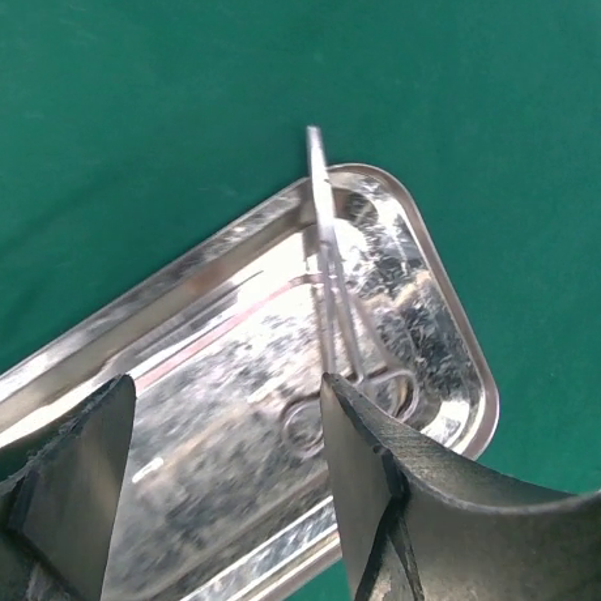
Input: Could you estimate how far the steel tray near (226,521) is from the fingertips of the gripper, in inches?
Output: Approximately 4.6in.
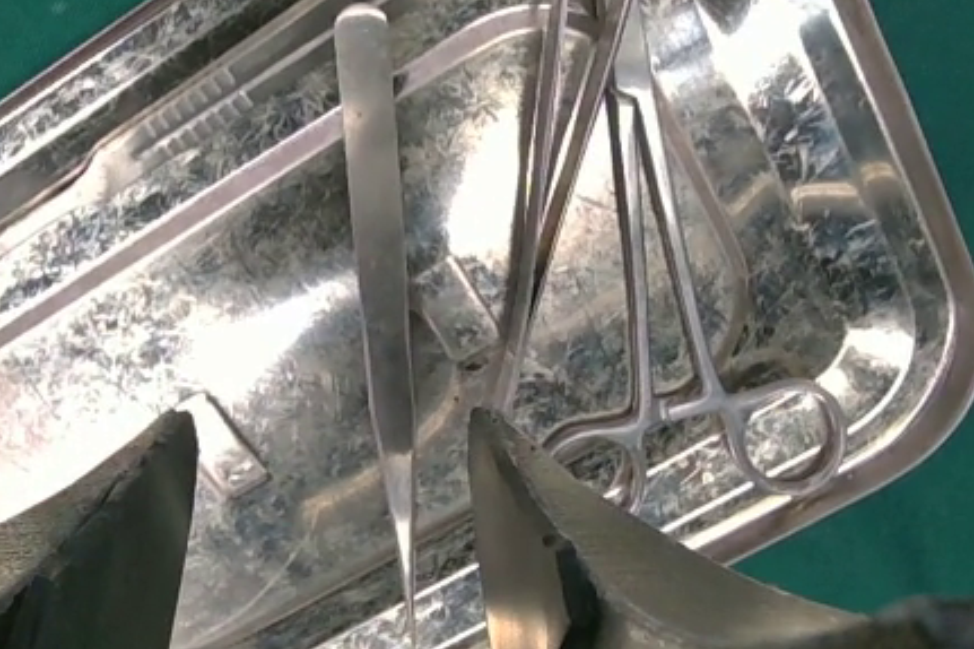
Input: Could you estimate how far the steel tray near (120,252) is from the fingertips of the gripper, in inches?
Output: Approximately 2.4in.
